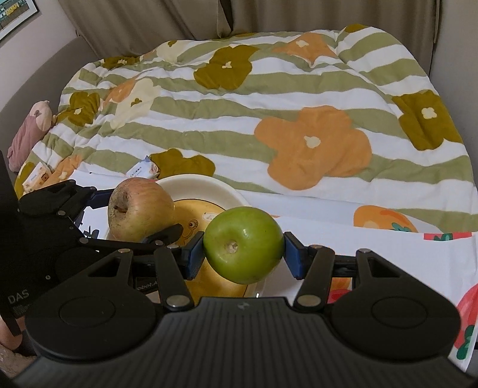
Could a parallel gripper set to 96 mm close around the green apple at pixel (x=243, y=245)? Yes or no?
Yes
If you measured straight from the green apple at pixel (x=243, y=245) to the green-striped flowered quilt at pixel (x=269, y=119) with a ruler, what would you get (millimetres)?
507 mm
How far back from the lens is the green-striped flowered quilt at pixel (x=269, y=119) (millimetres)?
573 mm
